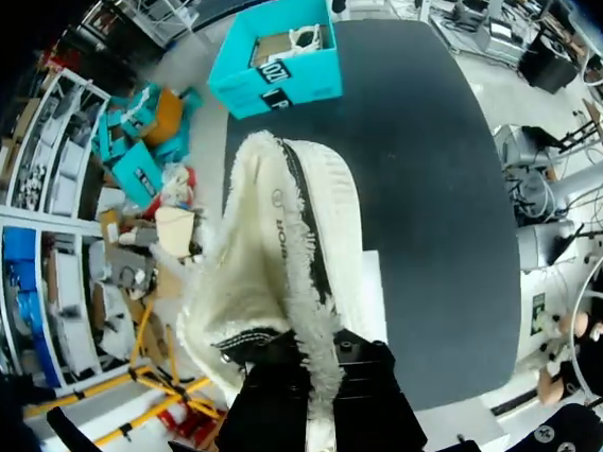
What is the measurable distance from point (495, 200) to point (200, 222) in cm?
155.2

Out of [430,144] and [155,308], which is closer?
[430,144]

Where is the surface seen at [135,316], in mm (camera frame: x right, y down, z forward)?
(-1498, 745, 1459)

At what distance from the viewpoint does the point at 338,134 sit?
47.3cm

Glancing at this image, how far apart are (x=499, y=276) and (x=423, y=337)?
221mm

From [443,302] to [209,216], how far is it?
1.416m

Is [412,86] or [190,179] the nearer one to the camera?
[412,86]

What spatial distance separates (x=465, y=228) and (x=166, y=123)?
171.1 centimetres

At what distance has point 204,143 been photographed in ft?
5.108

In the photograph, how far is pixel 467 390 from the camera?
11.96 inches

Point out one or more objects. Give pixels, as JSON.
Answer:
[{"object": "shoe", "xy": [264, 262]}]

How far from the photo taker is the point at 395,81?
0.457 metres

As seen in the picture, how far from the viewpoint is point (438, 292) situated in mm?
371

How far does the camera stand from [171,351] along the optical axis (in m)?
1.408

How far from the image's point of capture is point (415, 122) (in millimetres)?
430

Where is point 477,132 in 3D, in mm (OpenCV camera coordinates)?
(414, -243, 385)

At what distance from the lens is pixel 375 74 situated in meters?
0.473

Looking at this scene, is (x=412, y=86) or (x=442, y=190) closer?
(x=442, y=190)
